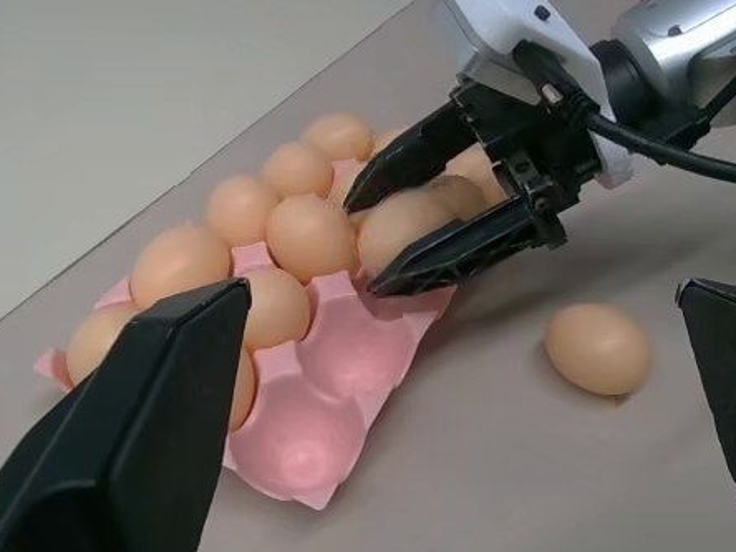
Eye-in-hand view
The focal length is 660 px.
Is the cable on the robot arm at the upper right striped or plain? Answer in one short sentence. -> The cable is plain black, with no stripes.
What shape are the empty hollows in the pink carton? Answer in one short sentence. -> They are rounded, like small bowls.
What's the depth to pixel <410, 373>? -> 29.9 cm
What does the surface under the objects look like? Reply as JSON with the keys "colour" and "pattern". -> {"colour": "grey", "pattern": "plain"}
